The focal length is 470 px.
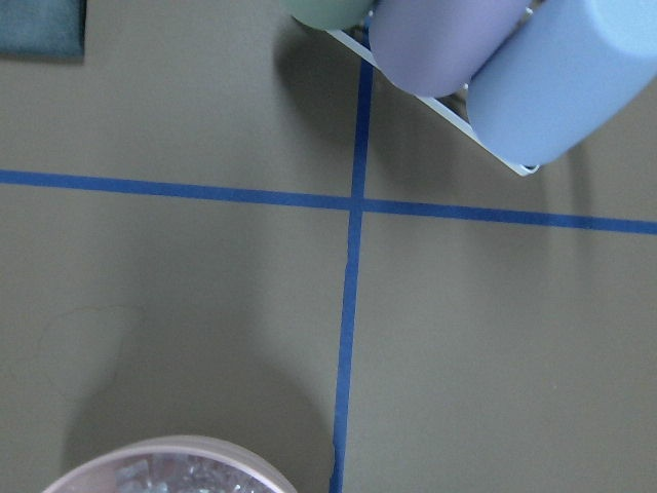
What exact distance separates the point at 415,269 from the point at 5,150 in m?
0.334

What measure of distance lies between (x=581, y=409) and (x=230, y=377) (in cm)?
27.7

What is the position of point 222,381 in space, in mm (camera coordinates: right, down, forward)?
(-83, 105, 364)

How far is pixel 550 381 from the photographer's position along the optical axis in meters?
0.375

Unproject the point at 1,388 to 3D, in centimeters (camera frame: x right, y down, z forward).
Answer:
(-24.9, 10.9, 35.8)

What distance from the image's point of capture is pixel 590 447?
373 mm

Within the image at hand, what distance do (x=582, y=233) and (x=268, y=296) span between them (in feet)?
0.842

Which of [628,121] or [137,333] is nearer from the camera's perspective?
[137,333]

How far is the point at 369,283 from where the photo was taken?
0.374 m

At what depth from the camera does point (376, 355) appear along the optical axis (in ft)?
1.216

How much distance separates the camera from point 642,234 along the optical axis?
38.5 cm

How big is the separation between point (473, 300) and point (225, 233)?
20.3cm

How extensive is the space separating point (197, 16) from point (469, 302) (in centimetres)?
31.5

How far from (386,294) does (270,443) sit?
14.5 centimetres

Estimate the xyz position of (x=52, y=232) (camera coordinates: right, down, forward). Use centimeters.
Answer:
(-21.4, -1.0, 36.7)

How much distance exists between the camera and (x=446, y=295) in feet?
1.232

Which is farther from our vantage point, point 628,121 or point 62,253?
point 628,121

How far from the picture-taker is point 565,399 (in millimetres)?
374

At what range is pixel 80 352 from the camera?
362mm

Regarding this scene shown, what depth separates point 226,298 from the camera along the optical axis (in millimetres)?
368
